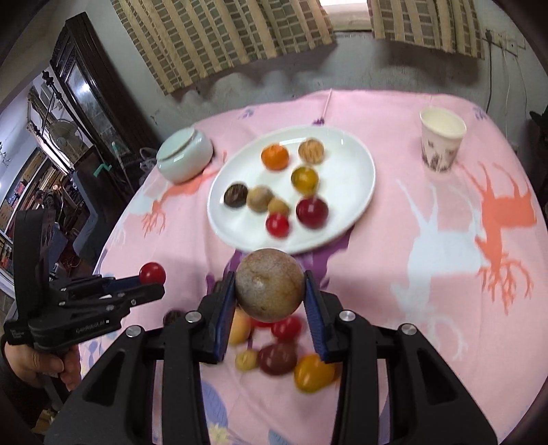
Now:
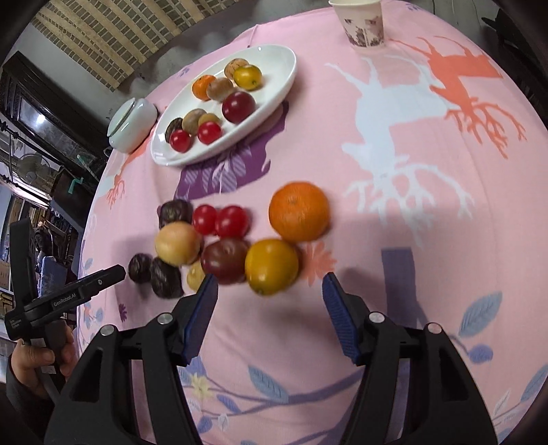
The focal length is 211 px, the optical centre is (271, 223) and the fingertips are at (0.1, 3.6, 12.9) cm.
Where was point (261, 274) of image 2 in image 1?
[305, 378]
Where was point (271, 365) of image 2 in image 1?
[290, 433]
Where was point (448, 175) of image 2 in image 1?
[457, 328]
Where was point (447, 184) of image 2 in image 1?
[454, 335]
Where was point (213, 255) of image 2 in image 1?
[269, 355]
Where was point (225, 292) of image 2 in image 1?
[269, 379]
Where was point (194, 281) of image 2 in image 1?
[243, 365]
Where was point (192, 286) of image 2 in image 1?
[239, 367]
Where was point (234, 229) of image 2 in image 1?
[289, 335]
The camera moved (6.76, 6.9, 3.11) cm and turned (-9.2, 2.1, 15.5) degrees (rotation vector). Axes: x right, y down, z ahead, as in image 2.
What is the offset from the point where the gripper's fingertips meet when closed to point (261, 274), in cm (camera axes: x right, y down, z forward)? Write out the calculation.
Same point in image 1: (305, 378)
Lens distortion: too large to triangulate
Estimated depth: about 13.6 cm
Right of the camera = (x - centre x) * depth / focal length = (261 - 271) * 13.6 / 211 = -0.6 cm
Down from the camera = (y - centre y) * depth / focal length = (274 - 223) * 13.6 / 211 = 3.3 cm
From the fingertips = (right, down, depth) - fingertips = (-0.6, 3.3, 13.6) - (0.1, 3.6, 12.9) = (-0.7, -0.3, 0.7) cm
If I closed now, would that point be between the fingertips? maybe
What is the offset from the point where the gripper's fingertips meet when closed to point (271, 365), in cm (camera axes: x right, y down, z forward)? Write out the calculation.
Same point in image 1: (290, 433)
Lens distortion: too large to triangulate
Estimated depth: about 14.0 cm
Right of the camera: about 0.0 cm
Down from the camera: about 11.3 cm
From the fingertips = (right, down, depth) - fingertips = (0.0, 11.3, 14.0) - (0.1, 3.6, 12.9) = (-0.1, 7.7, 1.1) cm
If I closed now, would that point be between the fingertips? no
